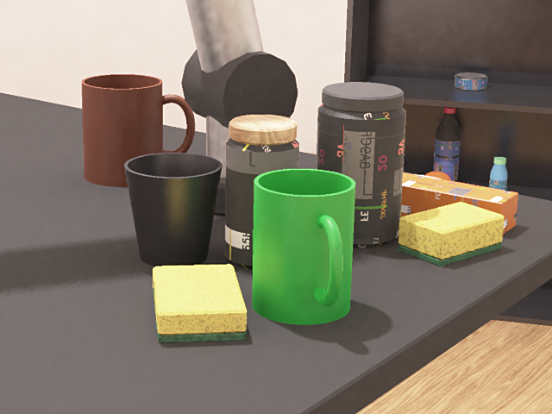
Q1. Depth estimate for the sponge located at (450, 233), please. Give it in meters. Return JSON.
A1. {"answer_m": 1.044}

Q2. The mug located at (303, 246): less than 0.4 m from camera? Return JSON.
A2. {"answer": false}

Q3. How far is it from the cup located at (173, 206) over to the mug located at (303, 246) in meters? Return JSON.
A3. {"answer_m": 0.159}

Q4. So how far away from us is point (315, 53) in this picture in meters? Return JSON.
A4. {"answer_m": 4.479}

